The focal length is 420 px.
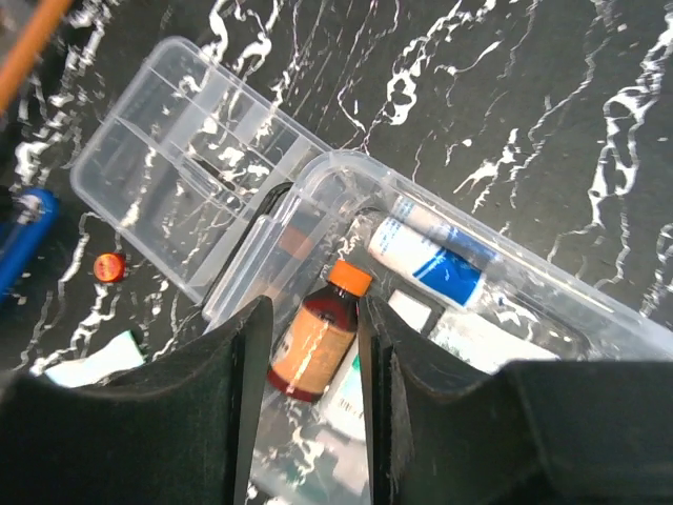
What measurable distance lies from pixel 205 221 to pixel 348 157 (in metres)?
0.184

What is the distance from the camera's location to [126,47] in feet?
1.211

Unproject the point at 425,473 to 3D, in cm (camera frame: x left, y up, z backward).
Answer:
(-1.4, -3.3, -6.3)

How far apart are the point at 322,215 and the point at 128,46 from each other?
0.893 ft

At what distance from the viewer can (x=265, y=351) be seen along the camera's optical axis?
13.5 cm

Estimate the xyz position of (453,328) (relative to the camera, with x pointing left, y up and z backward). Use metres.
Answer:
(-0.086, -0.053, -0.304)

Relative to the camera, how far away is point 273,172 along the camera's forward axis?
337 mm

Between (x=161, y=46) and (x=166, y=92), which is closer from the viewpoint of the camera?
(x=161, y=46)

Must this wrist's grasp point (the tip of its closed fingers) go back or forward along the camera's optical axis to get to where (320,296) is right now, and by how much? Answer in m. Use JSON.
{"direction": "forward", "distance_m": 0.139}

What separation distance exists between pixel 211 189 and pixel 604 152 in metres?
0.301

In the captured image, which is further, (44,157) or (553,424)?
(44,157)

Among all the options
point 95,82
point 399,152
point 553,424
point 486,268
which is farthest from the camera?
point 95,82

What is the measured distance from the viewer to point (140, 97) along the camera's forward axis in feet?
1.154

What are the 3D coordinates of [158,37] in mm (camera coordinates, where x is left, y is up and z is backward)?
(159, 194, -364)

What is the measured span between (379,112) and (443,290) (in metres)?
0.149

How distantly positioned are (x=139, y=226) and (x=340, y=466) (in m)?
0.260

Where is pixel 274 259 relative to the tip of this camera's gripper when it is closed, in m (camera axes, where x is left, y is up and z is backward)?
(0.025, 0.015, -0.074)

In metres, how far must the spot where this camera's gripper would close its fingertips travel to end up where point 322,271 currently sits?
0.177

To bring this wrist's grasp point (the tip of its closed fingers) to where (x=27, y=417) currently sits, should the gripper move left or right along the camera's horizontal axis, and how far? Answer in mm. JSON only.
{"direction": "left", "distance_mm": 17}

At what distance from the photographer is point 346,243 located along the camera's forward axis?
32.4 centimetres

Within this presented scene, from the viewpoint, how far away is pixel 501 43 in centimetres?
30.9

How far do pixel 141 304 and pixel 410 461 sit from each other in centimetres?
34.3

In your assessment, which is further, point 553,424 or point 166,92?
point 166,92

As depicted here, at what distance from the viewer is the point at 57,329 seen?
1.214ft

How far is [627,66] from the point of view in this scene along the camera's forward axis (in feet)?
0.956

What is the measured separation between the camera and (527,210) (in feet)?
0.984

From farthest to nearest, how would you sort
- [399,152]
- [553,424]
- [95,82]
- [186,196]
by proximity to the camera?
[95,82] > [186,196] > [399,152] > [553,424]
